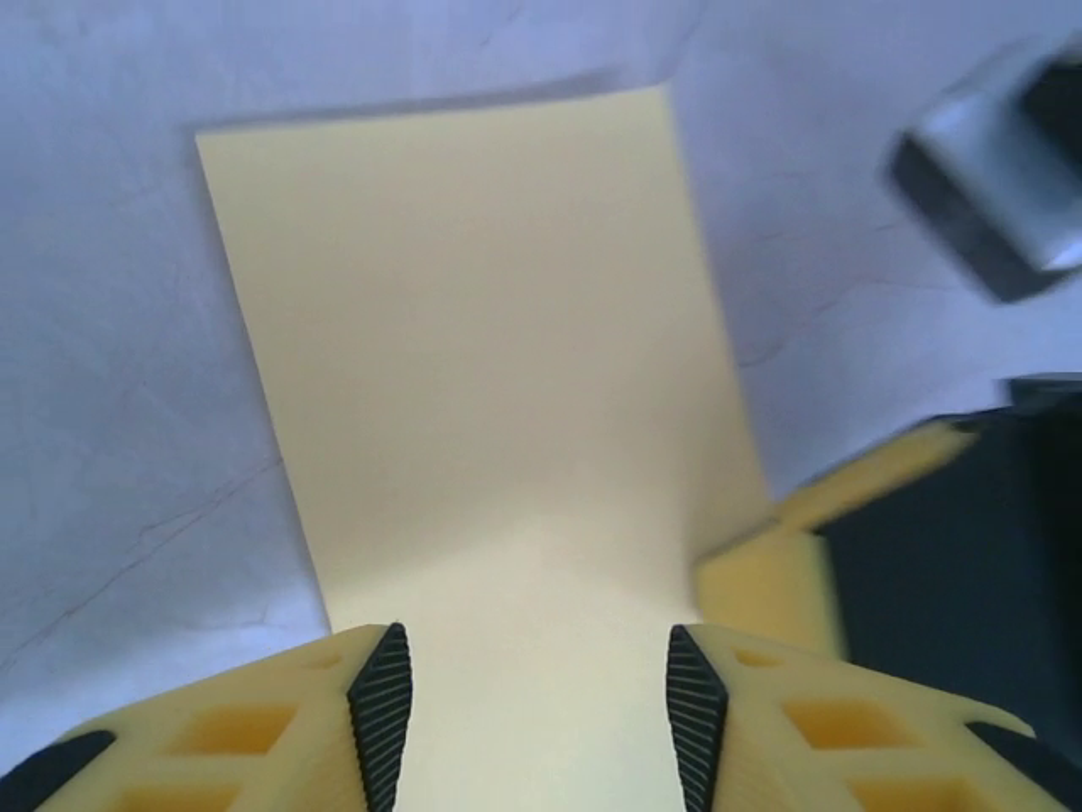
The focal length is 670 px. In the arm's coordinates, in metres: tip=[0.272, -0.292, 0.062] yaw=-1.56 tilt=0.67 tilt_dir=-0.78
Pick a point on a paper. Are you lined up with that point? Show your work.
Paper: at (479, 305)
Spot straight below the gripper: (409, 576)
Error right in the image ≈ 0.016 m
Error up in the image ≈ 0.058 m
Image right, in the arm's axes = (cos(yaw), sin(yaw)) = (cos(-1.56), sin(-1.56)) = (0.011, -1.000)
Image up, in the arm's axes = (-sin(yaw), cos(yaw)) = (1.000, 0.011)
Move = error right * image right + error up * image up = 0.016 * (0.011, -1.000) + 0.058 * (1.000, 0.011) = (0.058, -0.015) m
New position = tip + move = (0.272, -0.292) + (0.058, -0.015) = (0.330, -0.307) m
Distance to move = sqrt(0.058^2 + (-0.015)^2) = 0.060 m
Lined up (within 0.02 m)? 0.060 >= 0.02, so no
